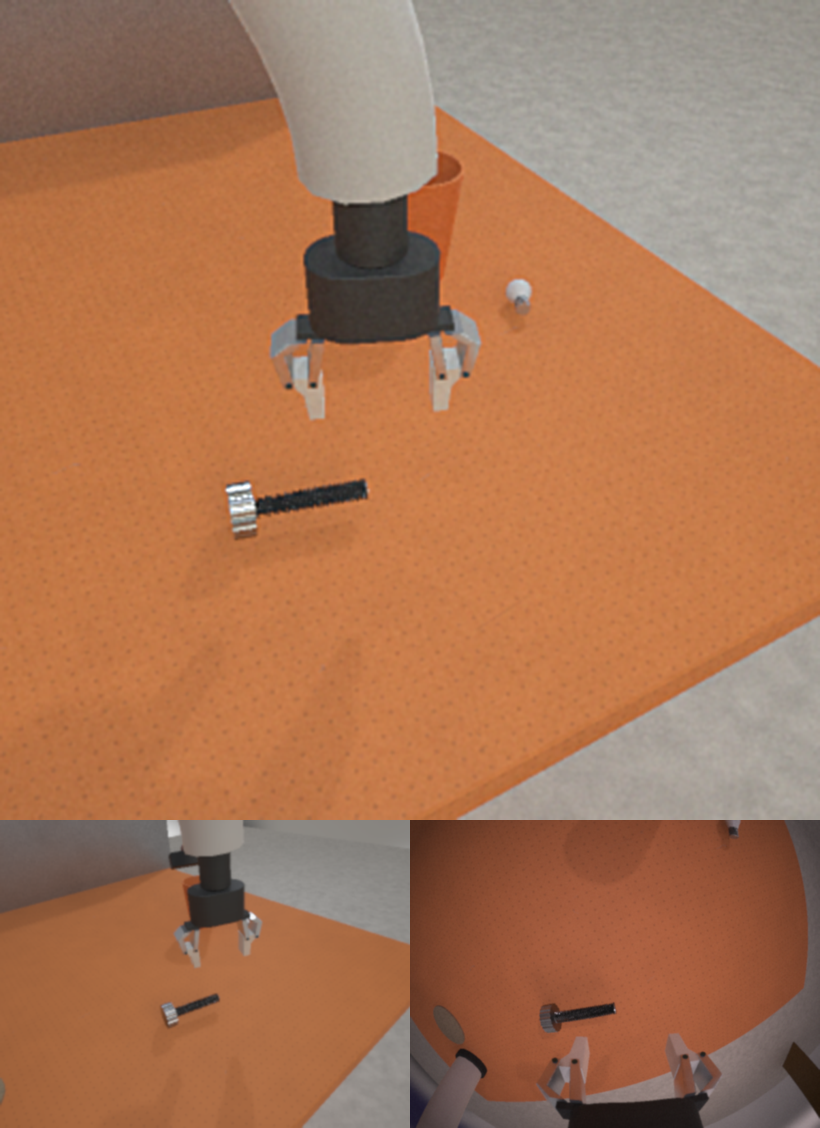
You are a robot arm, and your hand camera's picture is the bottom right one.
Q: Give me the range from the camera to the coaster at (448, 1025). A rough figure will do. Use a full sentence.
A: The coaster at (448, 1025) is at a depth of 24 centimetres.
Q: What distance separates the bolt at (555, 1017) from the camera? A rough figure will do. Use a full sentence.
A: The bolt at (555, 1017) is at a depth of 21 centimetres.
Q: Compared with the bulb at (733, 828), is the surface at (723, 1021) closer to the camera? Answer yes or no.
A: no
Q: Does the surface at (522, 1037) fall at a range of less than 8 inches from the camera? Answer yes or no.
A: no
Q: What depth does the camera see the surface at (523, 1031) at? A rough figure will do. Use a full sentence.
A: The distance between the lens and the surface at (523, 1031) is 25 centimetres.
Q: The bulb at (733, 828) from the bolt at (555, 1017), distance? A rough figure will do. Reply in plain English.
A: Straight-line distance, the bulb at (733, 828) to the bolt at (555, 1017): 34 centimetres.
